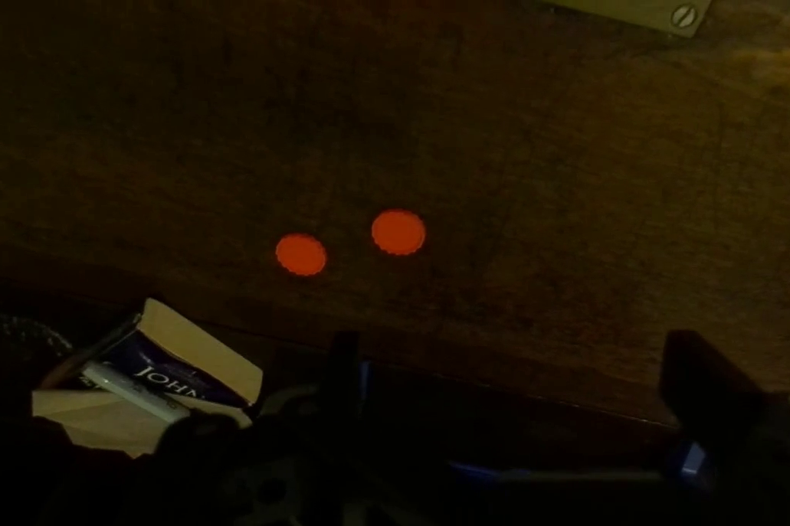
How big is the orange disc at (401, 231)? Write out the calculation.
Actual size ≈ 3.2 cm
Endpoints: (372, 231), (425, 231)
Apparent size = 425 - 372 = 53 px
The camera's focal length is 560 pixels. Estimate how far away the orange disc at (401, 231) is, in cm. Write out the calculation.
Distance from the camera = focal length × actual size / apparent size = 560 × 3.2 / 53 = 33.8 cm
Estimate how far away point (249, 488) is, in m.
0.111
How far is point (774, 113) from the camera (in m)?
0.258
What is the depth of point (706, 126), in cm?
26.7
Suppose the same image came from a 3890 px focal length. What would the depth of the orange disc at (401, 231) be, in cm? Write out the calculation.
Distance from the camera = focal length × actual size / apparent size = 3890 × 3.2 / 53 = 234.9 cm
